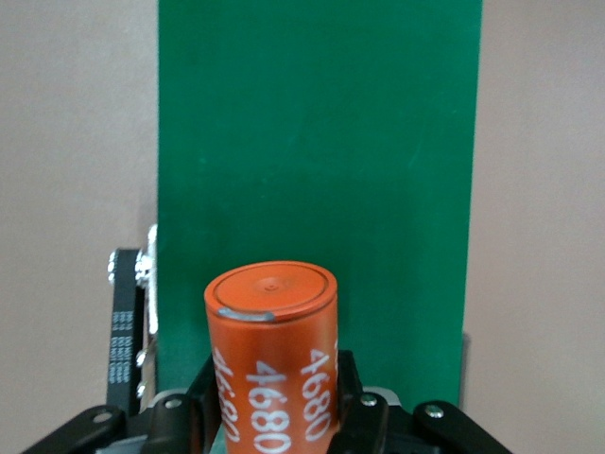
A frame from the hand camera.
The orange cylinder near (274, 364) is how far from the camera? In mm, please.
110
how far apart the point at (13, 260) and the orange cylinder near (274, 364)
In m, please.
0.186
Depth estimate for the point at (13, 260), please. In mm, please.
207
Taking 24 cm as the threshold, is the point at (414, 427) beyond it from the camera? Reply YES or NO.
NO
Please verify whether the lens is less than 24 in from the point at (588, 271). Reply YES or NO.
YES
